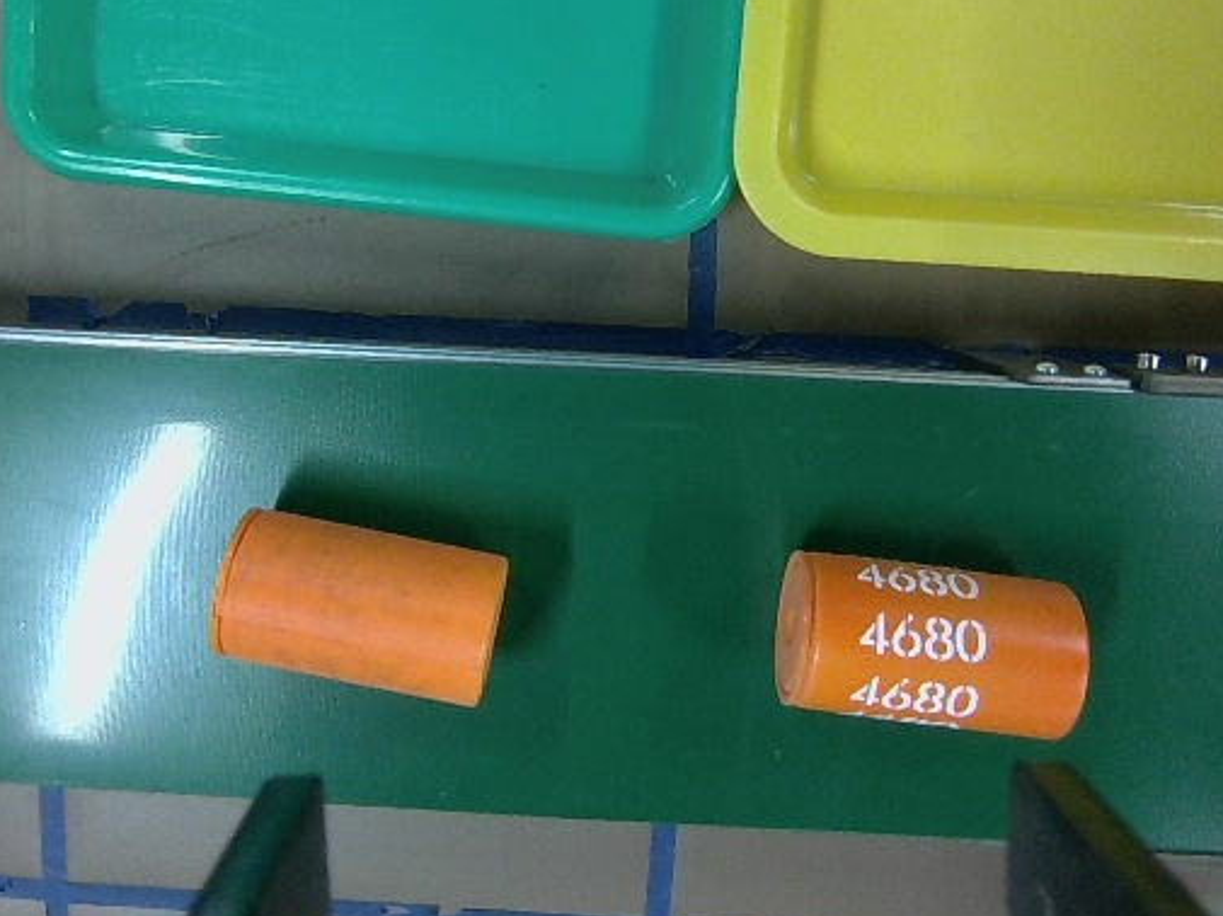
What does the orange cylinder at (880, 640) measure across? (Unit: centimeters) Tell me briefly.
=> A grasp on the orange cylinder at (880, 640) requires a jaw opening of about 4.5 cm.
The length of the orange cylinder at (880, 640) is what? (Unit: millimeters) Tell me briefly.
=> The real-world length of the orange cylinder at (880, 640) comes to approximately 86 mm.
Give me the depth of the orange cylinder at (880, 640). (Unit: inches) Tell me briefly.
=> The camera sees the orange cylinder at (880, 640) at a depth of 12.5 in.
